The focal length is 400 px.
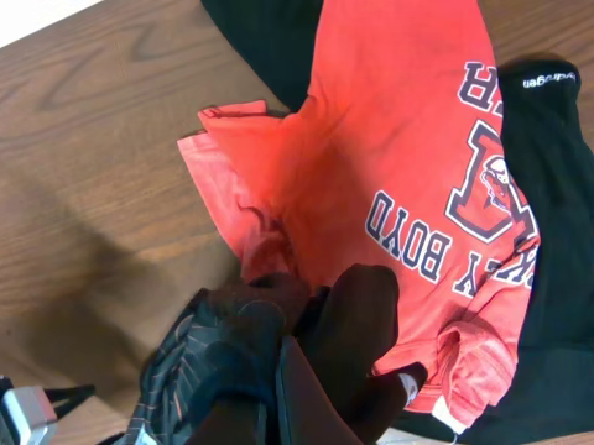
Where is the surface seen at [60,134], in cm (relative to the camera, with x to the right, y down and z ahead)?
(-29.6, -11.1, 47.8)

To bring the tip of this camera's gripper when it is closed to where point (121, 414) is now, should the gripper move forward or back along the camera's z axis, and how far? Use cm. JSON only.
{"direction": "back", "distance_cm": 2.6}

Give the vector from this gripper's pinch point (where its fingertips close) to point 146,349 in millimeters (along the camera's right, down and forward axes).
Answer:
(-161, 107, 343)

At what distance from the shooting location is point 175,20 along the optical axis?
477mm

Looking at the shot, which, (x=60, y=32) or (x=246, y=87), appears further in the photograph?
(x=60, y=32)

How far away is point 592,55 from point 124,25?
521mm

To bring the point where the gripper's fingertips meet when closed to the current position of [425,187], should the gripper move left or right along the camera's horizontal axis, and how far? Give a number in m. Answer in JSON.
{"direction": "right", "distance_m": 0.131}

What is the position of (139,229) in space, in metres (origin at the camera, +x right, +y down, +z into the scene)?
(-0.183, 0.008, 0.453)

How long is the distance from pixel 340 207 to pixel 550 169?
7.96 inches

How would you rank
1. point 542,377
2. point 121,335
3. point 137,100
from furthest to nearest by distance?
point 137,100 > point 121,335 > point 542,377

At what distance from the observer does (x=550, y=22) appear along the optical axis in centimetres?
42.8

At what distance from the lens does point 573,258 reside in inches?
15.41

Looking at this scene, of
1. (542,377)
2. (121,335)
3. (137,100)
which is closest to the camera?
(542,377)

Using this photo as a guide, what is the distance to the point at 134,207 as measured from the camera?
457mm

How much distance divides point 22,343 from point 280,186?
0.360m

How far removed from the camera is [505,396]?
383 mm

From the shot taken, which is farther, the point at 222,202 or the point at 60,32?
the point at 60,32

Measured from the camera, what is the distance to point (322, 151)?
418mm

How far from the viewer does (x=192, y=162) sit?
446 mm

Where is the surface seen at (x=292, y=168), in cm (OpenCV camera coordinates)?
(-0.5, -5.6, 42.2)

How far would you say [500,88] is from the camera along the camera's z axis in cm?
41.2

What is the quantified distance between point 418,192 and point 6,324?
1.632ft

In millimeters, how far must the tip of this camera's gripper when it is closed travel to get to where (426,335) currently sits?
331

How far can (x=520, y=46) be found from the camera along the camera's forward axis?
42.8 cm

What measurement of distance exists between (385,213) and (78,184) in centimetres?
36.0

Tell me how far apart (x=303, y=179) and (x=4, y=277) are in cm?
38.6
